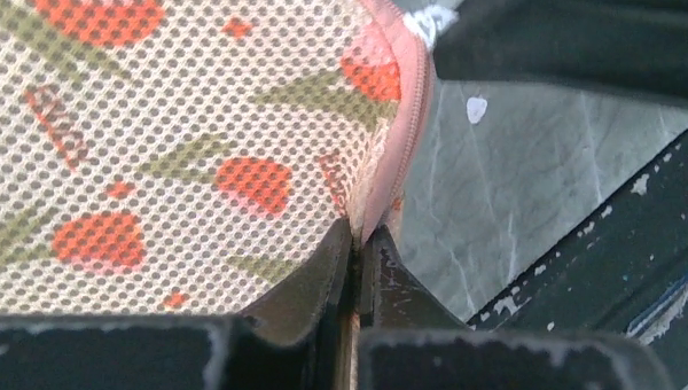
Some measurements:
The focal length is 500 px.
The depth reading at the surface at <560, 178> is 8 inches.
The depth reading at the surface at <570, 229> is 8 inches.
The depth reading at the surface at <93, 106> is 5 inches.
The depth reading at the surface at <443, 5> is 7 inches.
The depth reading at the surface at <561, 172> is 8 inches.
